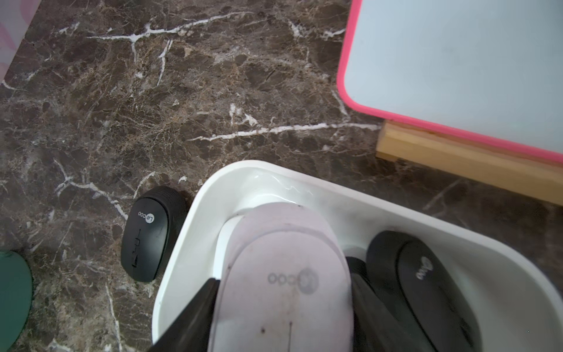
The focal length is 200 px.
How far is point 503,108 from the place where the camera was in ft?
0.41

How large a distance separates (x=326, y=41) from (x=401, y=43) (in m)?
0.14

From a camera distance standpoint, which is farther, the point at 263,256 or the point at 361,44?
the point at 361,44

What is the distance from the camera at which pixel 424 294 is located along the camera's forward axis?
0.14 meters

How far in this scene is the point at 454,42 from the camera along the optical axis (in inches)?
4.42

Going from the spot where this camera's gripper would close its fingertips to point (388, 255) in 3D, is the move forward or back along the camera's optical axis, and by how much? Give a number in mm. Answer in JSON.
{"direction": "forward", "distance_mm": 55}

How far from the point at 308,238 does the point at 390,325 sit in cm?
3.8

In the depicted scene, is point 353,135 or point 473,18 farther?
point 353,135

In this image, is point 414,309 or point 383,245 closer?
point 414,309

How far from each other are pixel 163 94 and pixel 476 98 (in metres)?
0.33

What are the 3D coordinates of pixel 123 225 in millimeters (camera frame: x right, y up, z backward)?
(-197, -57, -249)

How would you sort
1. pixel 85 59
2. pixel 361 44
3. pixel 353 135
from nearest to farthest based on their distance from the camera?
pixel 361 44
pixel 353 135
pixel 85 59

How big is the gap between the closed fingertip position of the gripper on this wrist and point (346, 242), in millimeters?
118

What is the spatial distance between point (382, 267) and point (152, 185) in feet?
0.87

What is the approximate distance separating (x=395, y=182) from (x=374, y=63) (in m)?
0.11

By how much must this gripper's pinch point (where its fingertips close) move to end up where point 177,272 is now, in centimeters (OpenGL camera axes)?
(-8.1, -2.0, -6.1)

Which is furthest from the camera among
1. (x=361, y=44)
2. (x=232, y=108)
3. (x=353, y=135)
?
(x=232, y=108)

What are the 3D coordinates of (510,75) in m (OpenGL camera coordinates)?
(0.133, 0.054, -0.113)

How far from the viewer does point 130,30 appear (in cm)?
31.5

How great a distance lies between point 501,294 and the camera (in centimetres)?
15.5

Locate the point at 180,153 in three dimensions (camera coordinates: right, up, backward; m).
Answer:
(-0.126, 0.028, -0.252)

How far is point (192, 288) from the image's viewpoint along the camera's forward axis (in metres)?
0.17

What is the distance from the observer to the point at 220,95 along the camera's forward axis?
0.26 meters

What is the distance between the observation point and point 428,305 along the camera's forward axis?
0.13 metres

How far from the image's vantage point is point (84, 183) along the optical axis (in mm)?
273

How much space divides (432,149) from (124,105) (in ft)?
1.23

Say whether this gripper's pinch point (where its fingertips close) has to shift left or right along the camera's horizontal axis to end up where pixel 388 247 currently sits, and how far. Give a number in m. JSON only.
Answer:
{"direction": "right", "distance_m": 0.085}
